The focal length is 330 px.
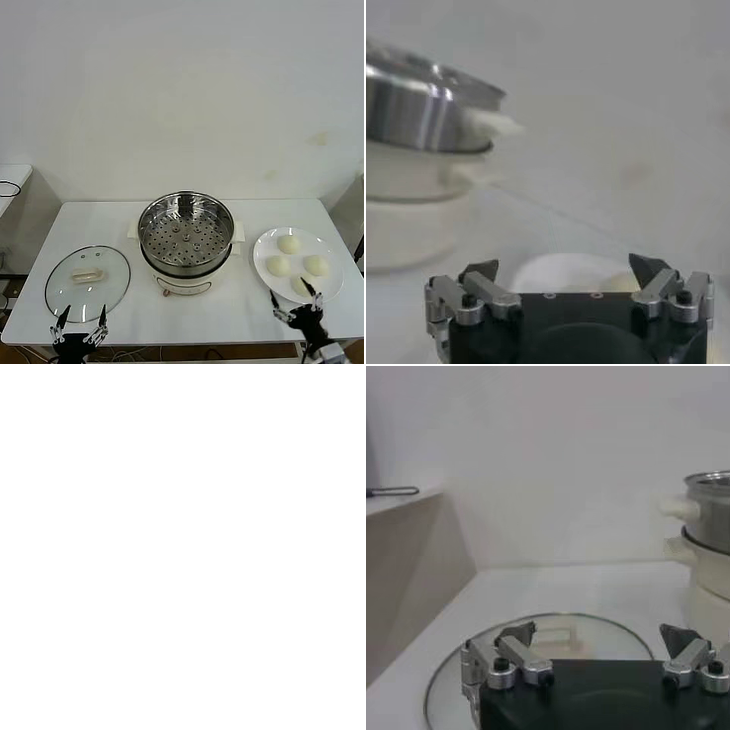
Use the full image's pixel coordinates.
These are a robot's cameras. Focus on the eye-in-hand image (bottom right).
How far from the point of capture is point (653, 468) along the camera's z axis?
714 mm

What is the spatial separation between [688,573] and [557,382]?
19.59 inches

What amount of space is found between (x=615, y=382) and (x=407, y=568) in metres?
0.67

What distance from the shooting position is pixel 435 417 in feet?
2.48

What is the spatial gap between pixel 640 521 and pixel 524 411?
1.174ft

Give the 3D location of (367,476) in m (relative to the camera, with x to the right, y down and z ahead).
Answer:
(-0.421, -0.168, 0.818)

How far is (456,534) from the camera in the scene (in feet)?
2.72

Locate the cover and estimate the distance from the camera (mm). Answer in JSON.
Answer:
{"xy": [446, 684], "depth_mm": 431}

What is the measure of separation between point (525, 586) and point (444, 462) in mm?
347

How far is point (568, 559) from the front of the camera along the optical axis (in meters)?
0.80

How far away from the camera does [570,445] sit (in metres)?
0.73

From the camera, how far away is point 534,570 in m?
0.79

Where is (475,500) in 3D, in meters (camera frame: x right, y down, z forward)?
(-0.169, -0.113, 0.796)

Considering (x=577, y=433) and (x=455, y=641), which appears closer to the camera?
(x=455, y=641)

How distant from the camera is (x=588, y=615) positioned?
0.55m

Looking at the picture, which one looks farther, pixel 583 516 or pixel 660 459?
pixel 583 516

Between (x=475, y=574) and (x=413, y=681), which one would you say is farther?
(x=475, y=574)

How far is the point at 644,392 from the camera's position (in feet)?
2.21
